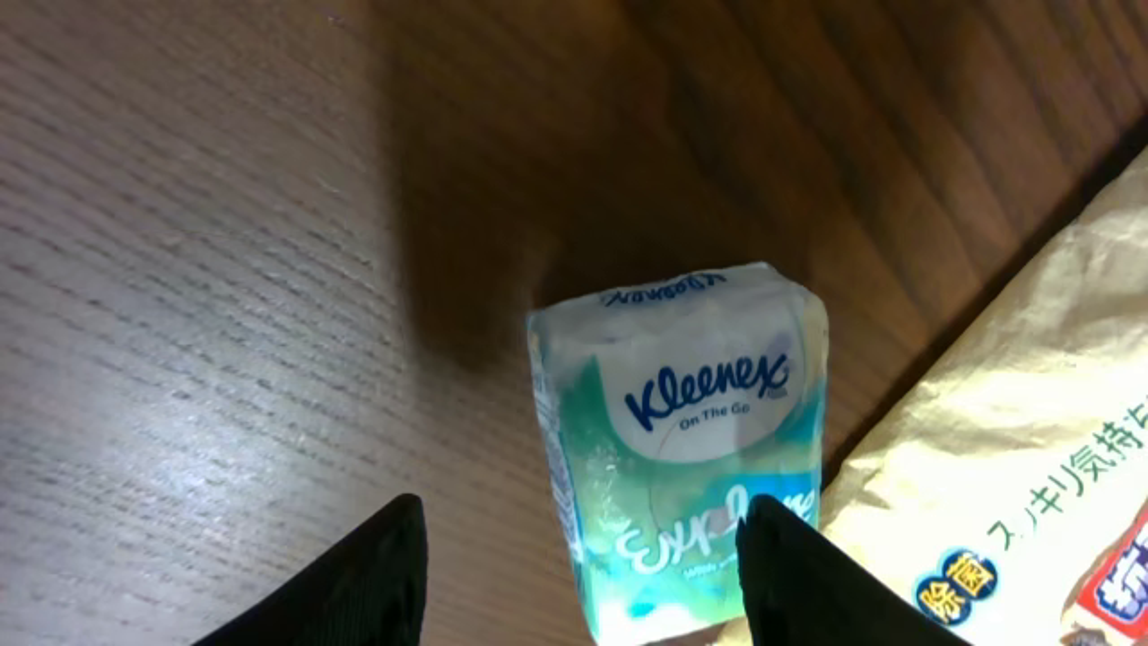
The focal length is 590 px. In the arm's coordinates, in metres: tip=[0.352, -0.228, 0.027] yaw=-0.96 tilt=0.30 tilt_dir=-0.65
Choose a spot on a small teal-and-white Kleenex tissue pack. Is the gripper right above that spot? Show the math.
Small teal-and-white Kleenex tissue pack: at (691, 447)
Going straight down, the gripper lands at: (561, 502)
Offset right in the image: about 0.022 m
Offset up in the image: about 0.010 m
Image right, in the arm's axes = (cos(yaw), sin(yaw)) = (cos(-0.96), sin(-0.96)) = (0.574, -0.819)
Image up, in the arm's axes = (-sin(yaw), cos(yaw)) = (0.819, 0.574)
Move = offset right * image right + offset up * image up = 0.022 * (0.574, -0.819) + 0.010 * (0.819, 0.574) = (0.021, -0.012) m
New position = tip + move = (0.352, -0.228) + (0.021, -0.012) = (0.373, -0.240) m
Length of the move = sqrt(0.021^2 + (-0.012)^2) = 0.024 m
Lined up (within 0.02 m)? 0.024 >= 0.02, so no
